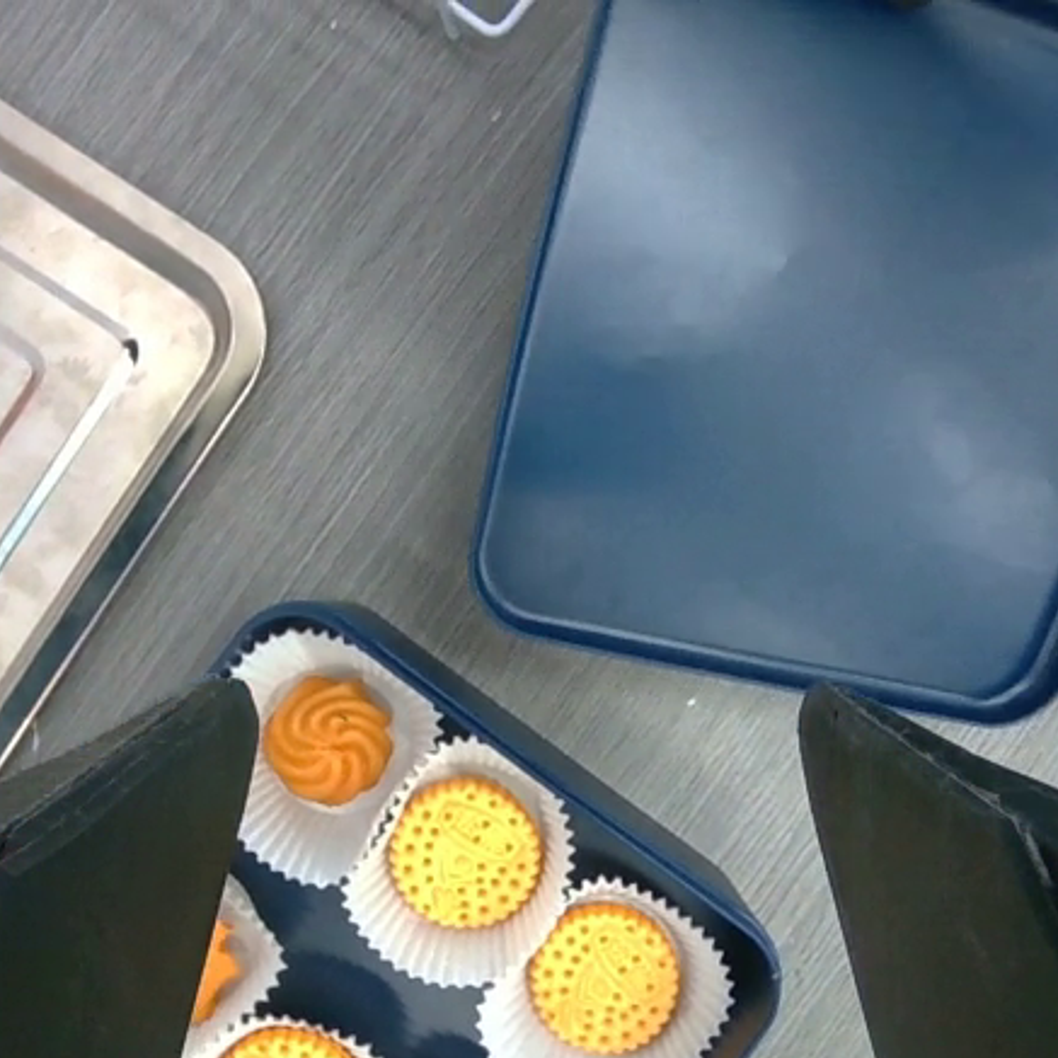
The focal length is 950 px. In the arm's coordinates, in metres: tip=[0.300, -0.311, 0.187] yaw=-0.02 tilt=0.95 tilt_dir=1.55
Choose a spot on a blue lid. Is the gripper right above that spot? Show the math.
Blue lid: pixel (887, 279)
Spot straight below the gripper: (535, 675)
Gap right in the image ≈ 0.104 m
Gap up in the image ≈ 0.116 m
Image right, in the arm's axes = (cos(yaw), sin(yaw)) = (cos(-0.02), sin(-0.02)) = (1.000, -0.020)
Image up, in the arm's axes = (-sin(yaw), cos(yaw)) = (0.020, 1.000)
Move = gap right × image right + gap up × image up = 0.104 × (1.000, -0.020) + 0.116 × (0.020, 1.000) = (0.106, 0.114) m
Goal = tip + move = (0.300, -0.311) + (0.106, 0.114) = (0.406, -0.197) m
Length of the move = √(0.106² + 0.114²) = 0.156 m
Lined up (within 0.02 m)? 0.156 ≥ 0.02, so no
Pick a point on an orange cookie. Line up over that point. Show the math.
Orange cookie: pixel (606, 969)
Spot straight below the gripper: (535, 675)
Gap right in the image ≈ 0.022 m
Gap up in the image ≈ -0.093 m
Image right, in the arm's axes = (cos(yaw), sin(yaw)) = (cos(-0.02), sin(-0.02)) = (1.000, -0.020)
Image up, in the arm's axes = (-sin(yaw), cos(yaw)) = (0.020, 1.000)
Move = gap right × image right + gap up × image up = 0.022 × (1.000, -0.020) + (-0.093) × (0.020, 1.000) = (0.020, -0.093) m
Goal = tip + move = (0.300, -0.311) + (0.020, -0.093) = (0.320, -0.404) m
Length of the move = √(0.020² + (-0.093)²) = 0.095 m
Lined up before moving (within 0.02 m)? 0.095 ≥ 0.02, so no
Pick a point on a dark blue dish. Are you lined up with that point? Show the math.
Dark blue dish: pixel (337, 986)
Spot straight below the gripper: (535, 675)
Gap right in the image ≈ -0.064 m
Gap up in the image ≈ -0.099 m
Image right, in the arm's axes = (cos(yaw), sin(yaw)) = (cos(-0.02), sin(-0.02)) = (1.000, -0.020)
Image up, in the arm's axes = (-sin(yaw), cos(yaw)) = (0.020, 1.000)
Move = gap right × image right + gap up × image up = -0.064 × (1.000, -0.020) + (-0.099) × (0.020, 1.000) = (-0.066, -0.098) m
Goal = tip + move = (0.300, -0.311) + (-0.066, -0.098) = (0.234, -0.409) m
Length of the move = √((-0.066)² + (-0.098)²) = 0.118 m
Lined up (within 0.02 m)? 0.118 ≥ 0.02, so no
